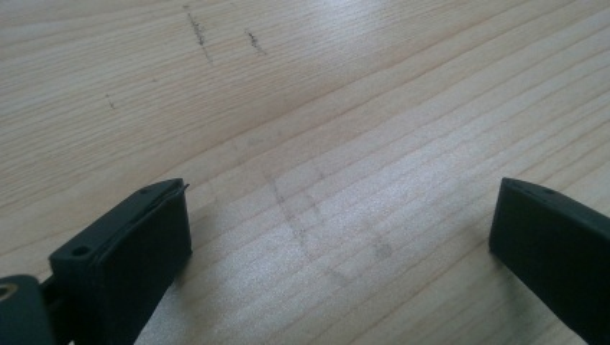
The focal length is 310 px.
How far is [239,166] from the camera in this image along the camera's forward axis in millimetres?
110

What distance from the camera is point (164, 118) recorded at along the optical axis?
12.0 cm

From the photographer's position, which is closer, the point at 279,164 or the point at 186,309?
the point at 186,309

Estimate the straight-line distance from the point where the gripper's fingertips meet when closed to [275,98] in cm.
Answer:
4.4

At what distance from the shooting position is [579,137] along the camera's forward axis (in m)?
0.11

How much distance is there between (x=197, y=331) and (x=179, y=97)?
3.38 inches

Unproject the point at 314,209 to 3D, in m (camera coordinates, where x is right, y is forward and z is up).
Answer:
(0.003, 0.103, -0.012)

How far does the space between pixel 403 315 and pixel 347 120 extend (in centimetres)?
6.9

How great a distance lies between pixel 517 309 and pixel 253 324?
75mm

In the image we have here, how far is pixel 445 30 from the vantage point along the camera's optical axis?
13.9cm

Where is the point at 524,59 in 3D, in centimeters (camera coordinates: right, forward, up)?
(9.2, 13.1, 4.8)

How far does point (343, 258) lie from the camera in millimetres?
96

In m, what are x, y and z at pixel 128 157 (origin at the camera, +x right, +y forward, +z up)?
(-0.064, 0.112, 0.005)

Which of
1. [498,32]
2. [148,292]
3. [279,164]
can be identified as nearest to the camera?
[148,292]

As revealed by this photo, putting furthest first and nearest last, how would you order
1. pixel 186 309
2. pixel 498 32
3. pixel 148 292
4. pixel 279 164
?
pixel 498 32, pixel 279 164, pixel 186 309, pixel 148 292

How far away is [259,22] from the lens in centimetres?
14.3

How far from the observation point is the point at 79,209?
0.10 metres

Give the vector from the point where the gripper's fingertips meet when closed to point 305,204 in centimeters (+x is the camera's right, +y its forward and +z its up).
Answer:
(-1.0, -1.0, -0.3)

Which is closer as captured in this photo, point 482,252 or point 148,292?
point 148,292

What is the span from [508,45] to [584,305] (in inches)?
4.51

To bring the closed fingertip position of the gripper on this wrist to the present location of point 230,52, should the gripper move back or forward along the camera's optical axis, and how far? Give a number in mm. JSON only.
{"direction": "forward", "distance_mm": 21}

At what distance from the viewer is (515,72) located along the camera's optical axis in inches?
5.03

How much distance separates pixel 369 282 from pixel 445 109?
7.2 cm

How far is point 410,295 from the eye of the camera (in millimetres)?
91

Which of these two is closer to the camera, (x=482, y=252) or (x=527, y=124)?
(x=482, y=252)

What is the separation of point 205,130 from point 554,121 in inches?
5.19

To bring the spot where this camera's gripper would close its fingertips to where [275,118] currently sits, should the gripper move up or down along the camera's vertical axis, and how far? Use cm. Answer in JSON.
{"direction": "up", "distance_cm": 2.8}
